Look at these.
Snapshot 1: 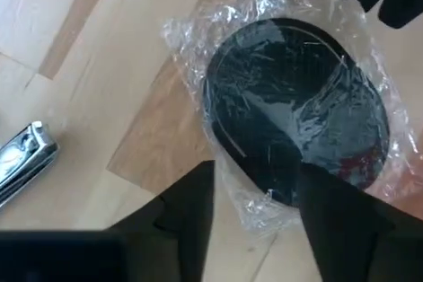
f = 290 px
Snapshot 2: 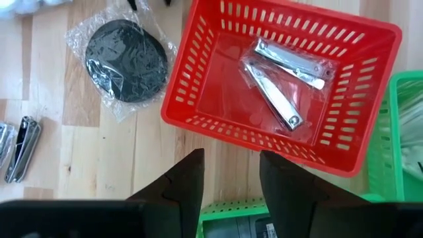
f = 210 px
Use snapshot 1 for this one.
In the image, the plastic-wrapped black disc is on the right.
